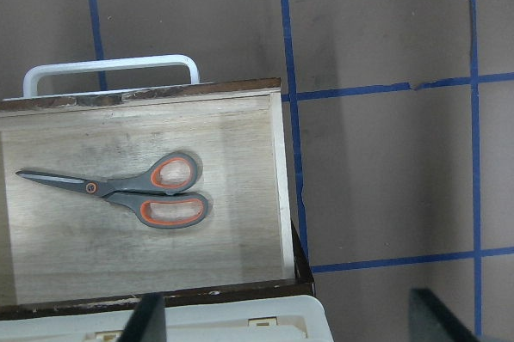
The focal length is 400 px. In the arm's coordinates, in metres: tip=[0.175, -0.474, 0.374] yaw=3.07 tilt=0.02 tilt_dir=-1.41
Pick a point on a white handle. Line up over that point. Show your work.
White handle: at (33, 76)
Spot straight below the gripper: (267, 190)
Gap right in the picture ≈ -0.226 m
Gap up in the picture ≈ 0.121 m
Picture right, in the arm's axes = (cos(yaw), sin(yaw)) = (cos(3.07), sin(3.07)) = (-0.997, 0.072)
Picture up, in the arm's axes = (-sin(yaw), cos(yaw)) = (-0.072, -0.997)
Move = gap right × picture right + gap up × picture up = -0.226 × (-0.997, 0.072) + 0.121 × (-0.072, -0.997) = (0.217, -0.137) m
Goal = tip + move = (0.175, -0.474) + (0.217, -0.137) = (0.392, -0.611) m
Distance to move = √(0.217² + (-0.137)²) = 0.257 m
Lined up before moving (within 0.02 m)? 0.257 ≥ 0.02, so no
